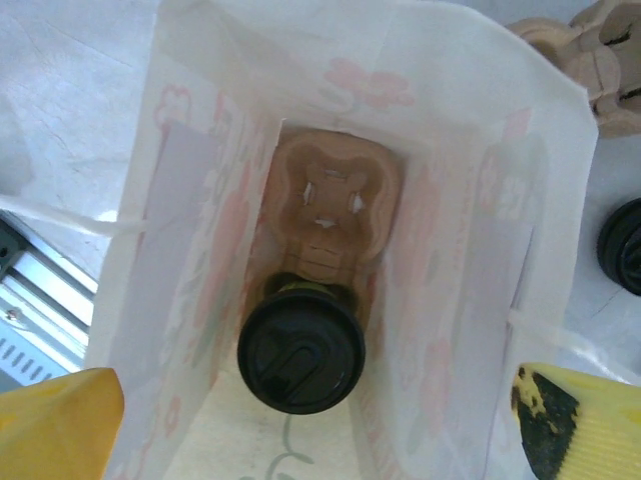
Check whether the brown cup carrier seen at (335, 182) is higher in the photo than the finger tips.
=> Yes.
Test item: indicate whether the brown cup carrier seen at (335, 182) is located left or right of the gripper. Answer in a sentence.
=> Compared with the jaws, the brown cup carrier seen at (335, 182) is off to the right.
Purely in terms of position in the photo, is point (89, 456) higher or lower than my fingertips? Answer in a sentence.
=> Point (89, 456) is lower in the photo.
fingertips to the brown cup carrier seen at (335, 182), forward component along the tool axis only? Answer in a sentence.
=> Measured along the approach axis, the fingertips are short of the brown cup carrier seen at (335, 182) by 25.1 centimeters.
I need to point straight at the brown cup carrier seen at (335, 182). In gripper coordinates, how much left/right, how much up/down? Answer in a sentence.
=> To center the brown cup carrier seen at (335, 182) on the tool axis, the gripper moves 1.3 centimeters right and 2.9 centimeters down.
